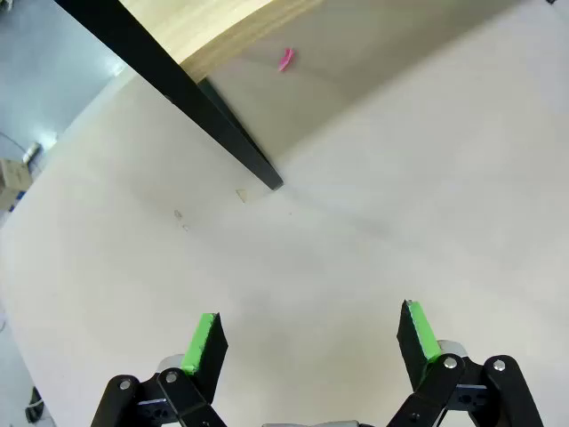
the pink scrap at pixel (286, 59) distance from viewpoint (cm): 27.4
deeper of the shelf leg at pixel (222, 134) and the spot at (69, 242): spot at (69, 242)
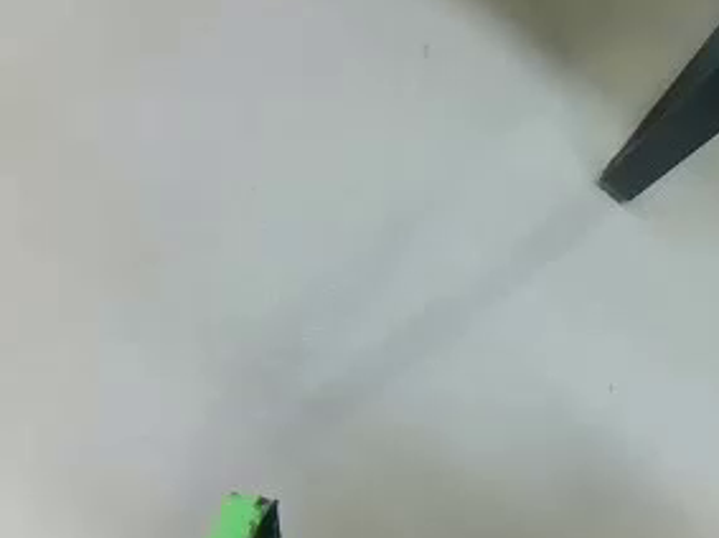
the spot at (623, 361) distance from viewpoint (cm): 25.4
